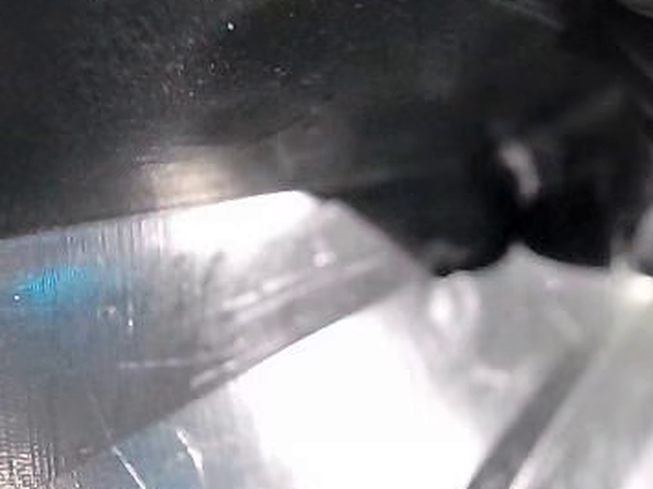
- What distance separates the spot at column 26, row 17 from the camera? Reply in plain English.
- By my estimate, the spot at column 26, row 17 is 0.051 m from the camera.
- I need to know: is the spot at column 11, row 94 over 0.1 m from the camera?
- no
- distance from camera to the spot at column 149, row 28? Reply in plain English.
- The distance between the camera and the spot at column 149, row 28 comes out to 0.060 m.
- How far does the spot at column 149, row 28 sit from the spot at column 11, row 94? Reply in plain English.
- The distance of the spot at column 11, row 94 from the spot at column 149, row 28 is about 0.015 m.
